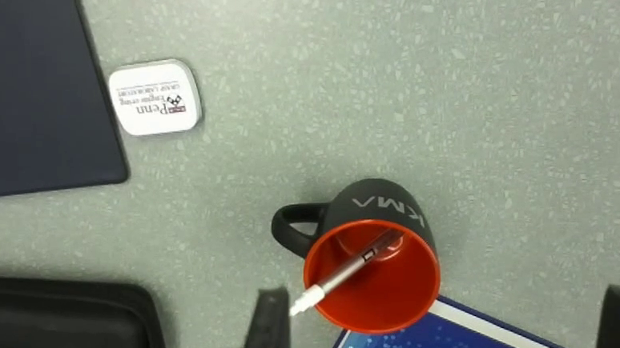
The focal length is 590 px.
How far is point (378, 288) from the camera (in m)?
0.428
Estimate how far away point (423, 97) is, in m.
0.407
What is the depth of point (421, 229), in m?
0.378
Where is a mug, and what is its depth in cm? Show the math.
Location: (384, 298)
Opposite edges: (338, 193), (386, 332)
Span in pixels = sqrt((386 - 338)^2 + (332 - 193)^2) = 147 px
Actual span: about 10.1 cm
Distance from the camera = focal length * actual span / span in pixels = 590 * 10.1 / 147 = 40.5 cm
